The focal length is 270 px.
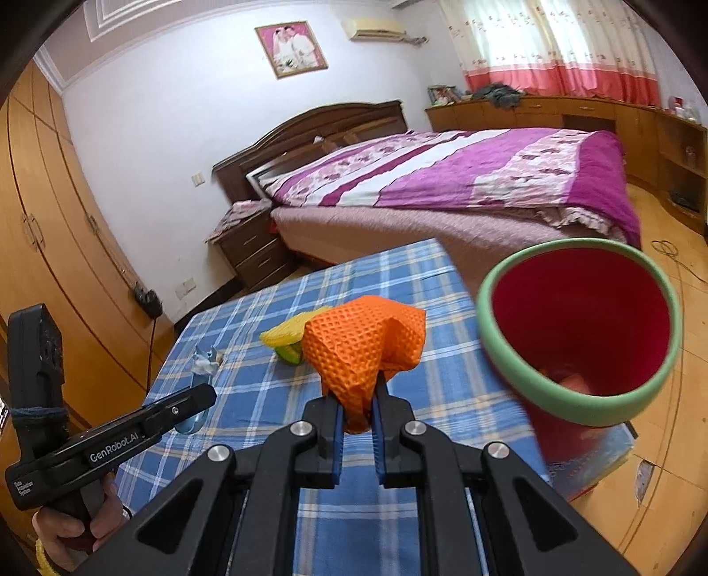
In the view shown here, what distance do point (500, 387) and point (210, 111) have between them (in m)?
2.369

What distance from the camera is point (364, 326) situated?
109 millimetres

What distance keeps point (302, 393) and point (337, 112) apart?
2.560 m

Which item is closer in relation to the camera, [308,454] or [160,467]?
[308,454]

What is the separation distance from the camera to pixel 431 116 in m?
2.673

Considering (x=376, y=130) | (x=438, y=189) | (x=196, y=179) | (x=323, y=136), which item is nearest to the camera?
(x=438, y=189)

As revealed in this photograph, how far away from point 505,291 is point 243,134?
220.6 centimetres

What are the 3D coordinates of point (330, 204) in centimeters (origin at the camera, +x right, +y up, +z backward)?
(-12.3, 51.1, -127.2)

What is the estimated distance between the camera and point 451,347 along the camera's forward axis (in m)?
0.266

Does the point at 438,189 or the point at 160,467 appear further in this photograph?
the point at 438,189

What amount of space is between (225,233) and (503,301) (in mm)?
1720

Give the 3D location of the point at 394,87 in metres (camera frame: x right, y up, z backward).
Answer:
(0.439, 2.494, -2.306)

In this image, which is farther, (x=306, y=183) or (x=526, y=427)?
(x=306, y=183)

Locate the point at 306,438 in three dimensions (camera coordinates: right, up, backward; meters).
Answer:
(-0.014, -0.038, -0.072)

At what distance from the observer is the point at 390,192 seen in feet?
3.179

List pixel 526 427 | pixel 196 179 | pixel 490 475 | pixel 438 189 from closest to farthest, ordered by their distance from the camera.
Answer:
1. pixel 490 475
2. pixel 526 427
3. pixel 438 189
4. pixel 196 179

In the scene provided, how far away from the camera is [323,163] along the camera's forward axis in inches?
73.33

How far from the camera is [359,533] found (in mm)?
152

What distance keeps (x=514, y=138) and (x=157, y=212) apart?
7.901 ft

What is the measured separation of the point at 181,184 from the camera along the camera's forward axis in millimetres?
1543

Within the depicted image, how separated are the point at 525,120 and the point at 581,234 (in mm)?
2531

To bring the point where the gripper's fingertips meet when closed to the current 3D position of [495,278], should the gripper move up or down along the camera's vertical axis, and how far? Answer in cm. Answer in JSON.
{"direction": "up", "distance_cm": 6.9}

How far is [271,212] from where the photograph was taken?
173.5cm

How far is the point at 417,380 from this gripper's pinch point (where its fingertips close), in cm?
13.8

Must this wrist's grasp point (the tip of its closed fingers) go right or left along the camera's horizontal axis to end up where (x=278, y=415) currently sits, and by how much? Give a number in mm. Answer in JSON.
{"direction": "left", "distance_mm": 85}

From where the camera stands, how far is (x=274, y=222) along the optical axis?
172.0 centimetres

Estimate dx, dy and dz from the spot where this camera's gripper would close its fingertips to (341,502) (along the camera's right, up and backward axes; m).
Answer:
(-0.012, -0.119, -0.048)
